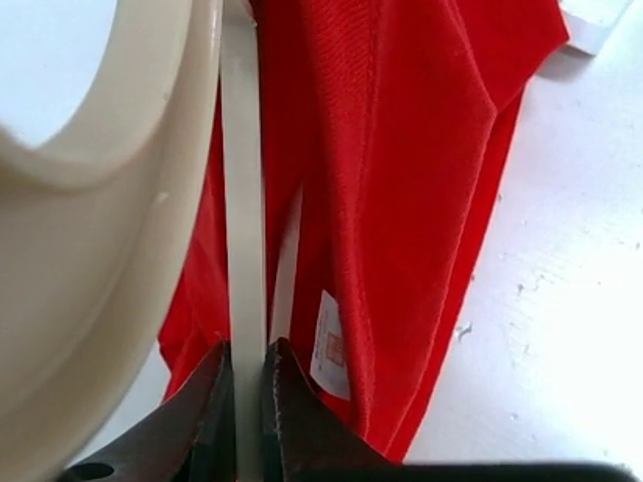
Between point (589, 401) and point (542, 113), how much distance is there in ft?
0.497

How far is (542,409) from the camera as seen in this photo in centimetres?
28.4

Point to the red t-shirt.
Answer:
(412, 131)

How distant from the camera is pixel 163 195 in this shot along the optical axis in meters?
0.094

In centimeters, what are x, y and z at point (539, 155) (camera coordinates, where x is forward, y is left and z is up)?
(33.1, -11.2, 4.4)

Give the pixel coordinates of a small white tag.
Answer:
[330,345]

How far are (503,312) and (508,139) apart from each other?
0.093 metres

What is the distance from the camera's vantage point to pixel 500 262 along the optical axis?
0.313 meters

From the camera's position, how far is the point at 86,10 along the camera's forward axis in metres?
0.449

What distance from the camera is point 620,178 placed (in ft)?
1.041

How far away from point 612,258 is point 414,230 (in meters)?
0.158

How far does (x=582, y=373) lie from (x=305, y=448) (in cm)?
23.7

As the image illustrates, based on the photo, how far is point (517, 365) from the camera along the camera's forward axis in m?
0.293

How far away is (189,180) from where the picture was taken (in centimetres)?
9.7

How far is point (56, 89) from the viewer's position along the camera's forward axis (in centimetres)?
42.6

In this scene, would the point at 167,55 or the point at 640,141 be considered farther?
the point at 640,141

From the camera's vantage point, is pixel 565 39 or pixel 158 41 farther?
pixel 565 39

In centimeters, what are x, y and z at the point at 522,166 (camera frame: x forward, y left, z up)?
(33.0, -10.3, 3.8)

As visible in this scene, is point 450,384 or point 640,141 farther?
point 640,141
